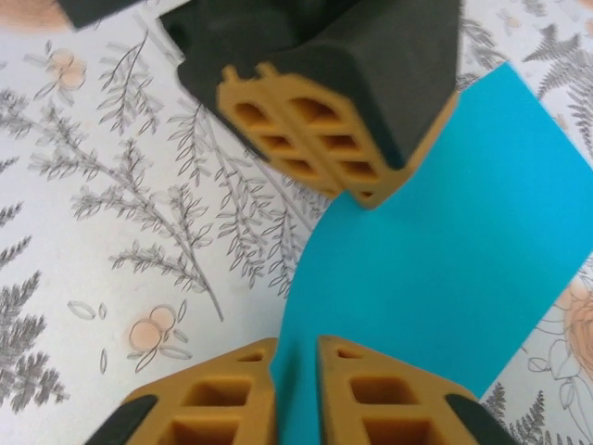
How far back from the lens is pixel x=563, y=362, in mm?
~154 mm
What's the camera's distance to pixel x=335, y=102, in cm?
~7.0 cm
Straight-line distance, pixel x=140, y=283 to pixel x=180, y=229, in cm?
~2.3 cm
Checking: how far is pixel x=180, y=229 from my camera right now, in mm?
~135 mm
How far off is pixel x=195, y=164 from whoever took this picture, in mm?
~145 mm
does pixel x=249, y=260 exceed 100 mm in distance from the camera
Yes
